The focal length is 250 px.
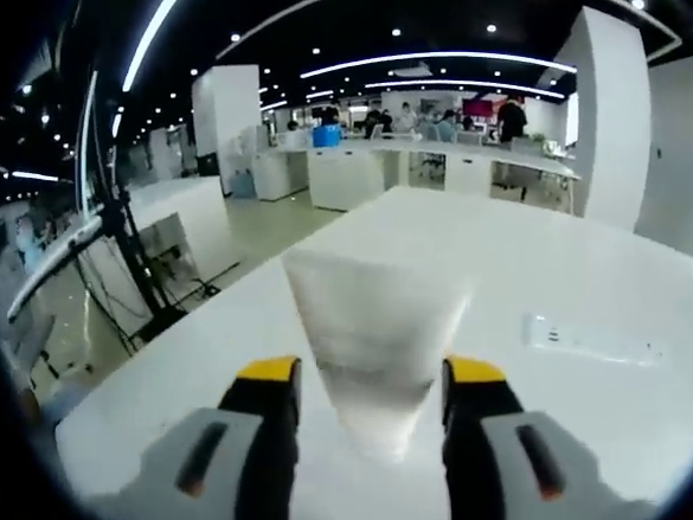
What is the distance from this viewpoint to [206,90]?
9.987 ft

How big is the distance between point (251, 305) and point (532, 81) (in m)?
6.193

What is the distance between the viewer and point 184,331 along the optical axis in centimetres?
29.9

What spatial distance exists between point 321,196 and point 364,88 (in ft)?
11.422

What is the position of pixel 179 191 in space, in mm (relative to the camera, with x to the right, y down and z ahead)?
(-1180, -457, 1398)

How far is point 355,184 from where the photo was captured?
2536 mm

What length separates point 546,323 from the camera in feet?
0.793

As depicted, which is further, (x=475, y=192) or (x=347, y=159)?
(x=347, y=159)

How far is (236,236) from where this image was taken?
2513mm

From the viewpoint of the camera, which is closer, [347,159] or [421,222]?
[421,222]

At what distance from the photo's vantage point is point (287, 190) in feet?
11.560

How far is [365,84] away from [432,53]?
174.3 cm

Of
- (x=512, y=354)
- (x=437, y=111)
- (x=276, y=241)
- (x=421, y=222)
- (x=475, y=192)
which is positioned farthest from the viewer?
(x=437, y=111)

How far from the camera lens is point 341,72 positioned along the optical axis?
4.337 meters

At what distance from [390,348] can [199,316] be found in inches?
13.72

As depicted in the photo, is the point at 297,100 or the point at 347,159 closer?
the point at 347,159

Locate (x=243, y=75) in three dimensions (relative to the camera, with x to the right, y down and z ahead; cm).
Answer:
(-195.3, -325.3, 324.6)

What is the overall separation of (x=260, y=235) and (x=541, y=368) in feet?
8.434

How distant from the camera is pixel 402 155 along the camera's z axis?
2.801 m

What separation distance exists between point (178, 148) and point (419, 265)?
621.0cm

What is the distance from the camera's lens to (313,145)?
9.054 ft

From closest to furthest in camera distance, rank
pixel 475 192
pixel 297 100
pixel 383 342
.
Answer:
pixel 383 342 → pixel 475 192 → pixel 297 100

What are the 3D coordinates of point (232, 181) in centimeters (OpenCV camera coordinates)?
(-198.8, -131.5, 381.6)
